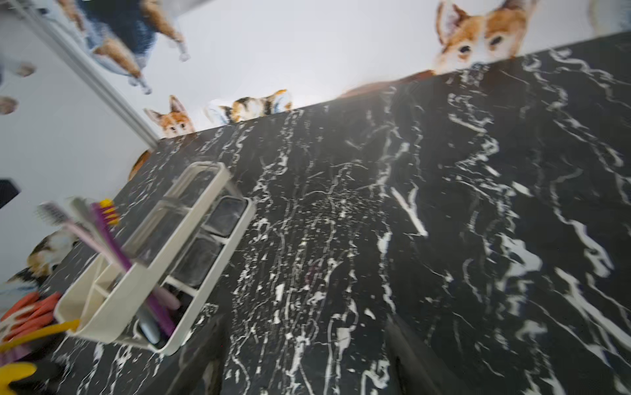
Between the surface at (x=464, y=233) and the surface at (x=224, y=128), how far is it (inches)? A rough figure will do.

24 in

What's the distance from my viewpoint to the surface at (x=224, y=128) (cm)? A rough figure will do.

65 cm

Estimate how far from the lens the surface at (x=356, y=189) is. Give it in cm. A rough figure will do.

34 cm

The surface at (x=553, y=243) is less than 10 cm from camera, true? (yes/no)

No

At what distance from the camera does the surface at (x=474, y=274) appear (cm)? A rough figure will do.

22 cm

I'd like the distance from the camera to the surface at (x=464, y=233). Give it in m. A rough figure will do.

0.25 m

